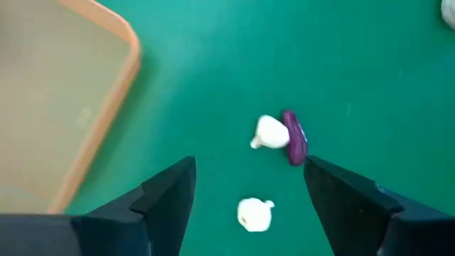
What is the full left/right, up/down, forward/back move of the jaws toward the tan tray at (70, 43)? [mm] Tell me briefly.
About 146 mm to the left, 59 mm up and 110 mm forward.
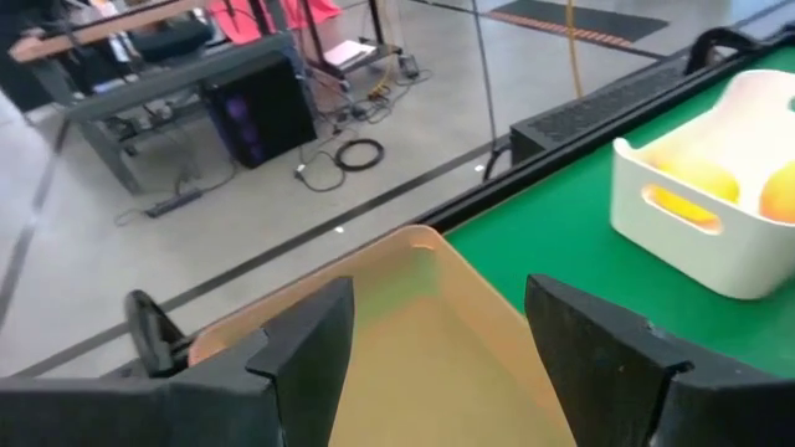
What is the full left/right, up/down, forward/back move of the jaws toward the tan tray at (449, 386)? [mm] Tell me briefly.
About 23 mm to the right, 145 mm down and 129 mm forward.
